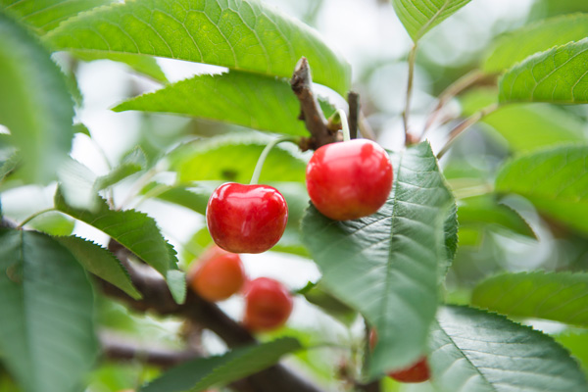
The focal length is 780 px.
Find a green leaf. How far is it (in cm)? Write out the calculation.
Pixel: (390, 259)
Opposite edges: (372, 374), (408, 149)
Size in pixels = √((408 − 372)² + (374 − 149)²) = 228 px
True size ≈ 5.4 cm
Depth = focal length × true size ÷ size in pixels = 780 × 5.4 ÷ 228 = 18.5 cm
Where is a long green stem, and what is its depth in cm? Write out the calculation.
Pixel: (409, 91)
Opposite edges: (405, 143), (415, 43)
Size in pixels = √((415 − 405)² + (143 − 43)²) = 100 px
True size ≈ 3.4 cm
Depth = focal length × true size ÷ size in pixels = 780 × 3.4 ÷ 100 = 26.5 cm
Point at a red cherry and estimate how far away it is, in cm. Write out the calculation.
Pixel: (349, 178)
Opposite edges: (309, 193), (391, 165)
Size in pixels = √((391 − 309)² + (193 − 165)²) = 87 px
True size ≈ 2.2 cm
Depth = focal length × true size ÷ size in pixels = 780 × 2.2 ÷ 87 = 19.7 cm
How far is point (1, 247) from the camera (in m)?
0.196
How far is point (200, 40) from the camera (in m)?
0.227
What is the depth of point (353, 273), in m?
0.179
